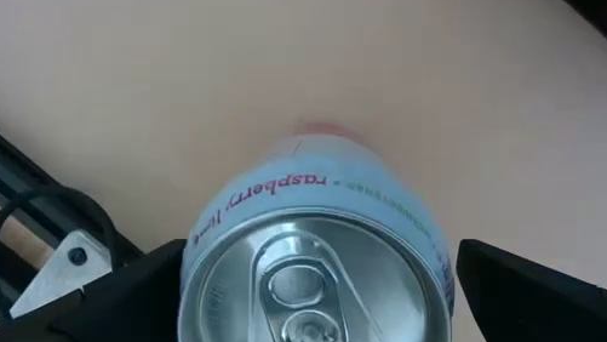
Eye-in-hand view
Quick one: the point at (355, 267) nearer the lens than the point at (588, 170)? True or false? True.
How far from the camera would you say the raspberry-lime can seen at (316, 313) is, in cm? 8.1cm.
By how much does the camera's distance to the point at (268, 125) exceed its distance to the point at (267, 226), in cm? 10.9cm.
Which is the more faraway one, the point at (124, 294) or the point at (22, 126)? The point at (22, 126).
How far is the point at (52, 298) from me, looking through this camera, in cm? 17.8cm.
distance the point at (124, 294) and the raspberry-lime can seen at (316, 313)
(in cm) 3.8cm.
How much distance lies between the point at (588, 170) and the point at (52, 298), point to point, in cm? 26.7cm.
